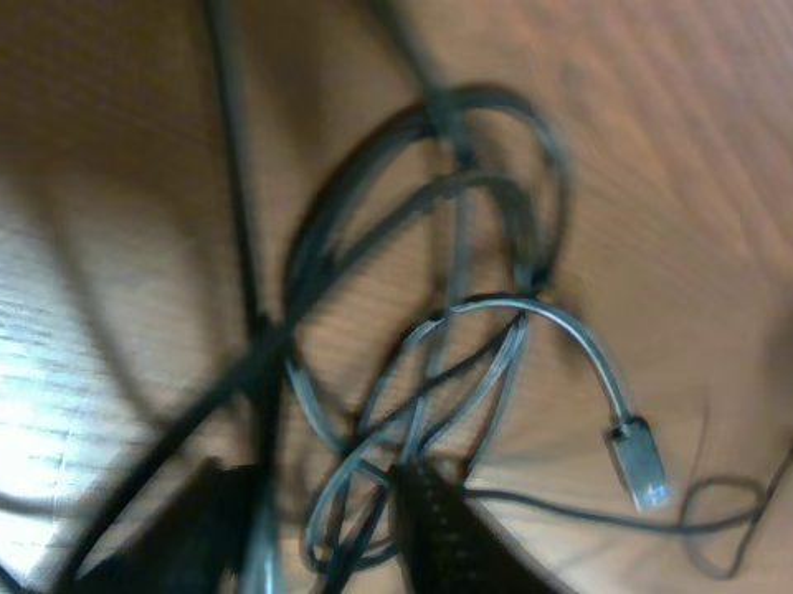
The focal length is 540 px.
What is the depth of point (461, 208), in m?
0.176
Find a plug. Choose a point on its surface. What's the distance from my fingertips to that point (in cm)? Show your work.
Where the fingertips would meet: pixel (315, 487), depth ≈ 9.5 cm
Plug: pixel (631, 439), depth ≈ 28.8 cm
Ahead = object depth − fingertip depth = 28.8 − 9.5 = 19.3 cm
Right of the fingertips ≈ 16.9 cm
Down from the fingertips ≈ 4.3 cm
Straight-line distance = √(ahead² + right² + down²) = √(19.3² + 16.9² + 4.3²) = 26.0 cm
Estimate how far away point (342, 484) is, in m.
0.194
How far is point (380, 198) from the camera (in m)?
0.159
